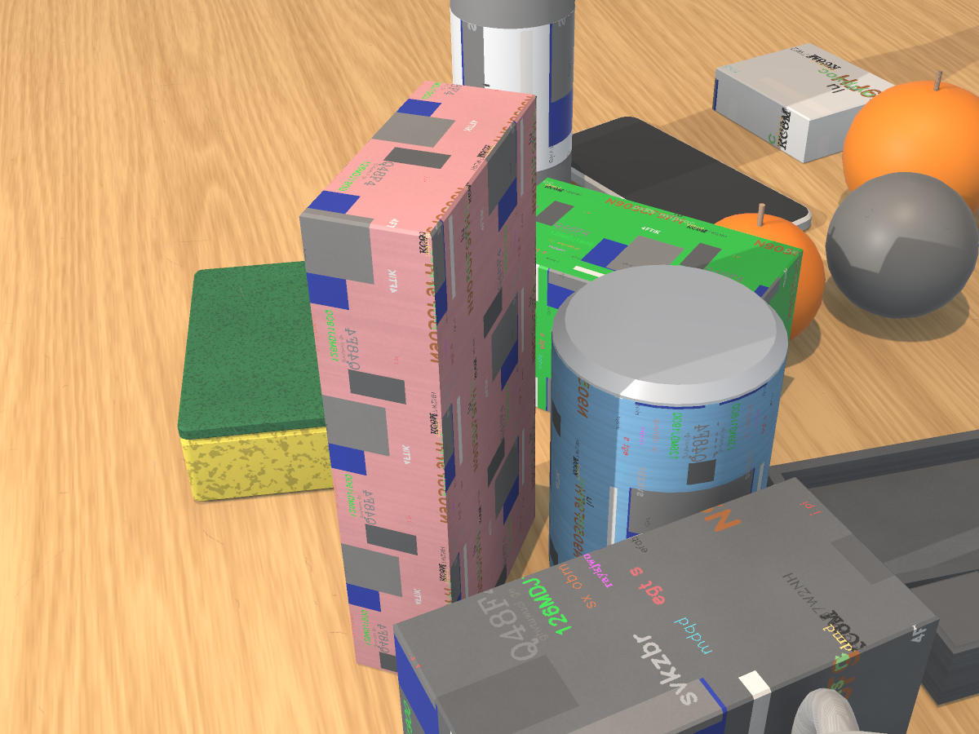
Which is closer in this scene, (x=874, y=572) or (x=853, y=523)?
(x=874, y=572)

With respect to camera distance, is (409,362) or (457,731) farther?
(409,362)

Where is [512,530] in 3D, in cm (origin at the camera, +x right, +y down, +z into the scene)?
(0.8, 5.9, 44.5)

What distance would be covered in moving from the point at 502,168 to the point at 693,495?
0.118 meters

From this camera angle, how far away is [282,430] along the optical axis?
46.9cm

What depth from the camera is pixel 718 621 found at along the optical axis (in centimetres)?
33.7

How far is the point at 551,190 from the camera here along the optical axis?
53.5 centimetres

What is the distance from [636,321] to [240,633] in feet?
0.581

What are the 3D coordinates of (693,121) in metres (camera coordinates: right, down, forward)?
(0.124, -0.148, 0.748)

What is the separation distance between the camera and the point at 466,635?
33.5cm

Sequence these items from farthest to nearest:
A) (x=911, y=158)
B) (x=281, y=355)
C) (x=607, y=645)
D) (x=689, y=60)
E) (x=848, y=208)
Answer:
(x=689, y=60) > (x=911, y=158) > (x=848, y=208) > (x=281, y=355) > (x=607, y=645)

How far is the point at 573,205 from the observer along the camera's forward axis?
1.722 ft

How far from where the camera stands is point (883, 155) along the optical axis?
1.981 ft

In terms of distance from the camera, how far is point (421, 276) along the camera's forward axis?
0.314 metres

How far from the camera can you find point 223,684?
415mm

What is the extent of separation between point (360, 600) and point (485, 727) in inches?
3.90

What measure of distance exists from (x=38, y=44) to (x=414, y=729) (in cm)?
67.8
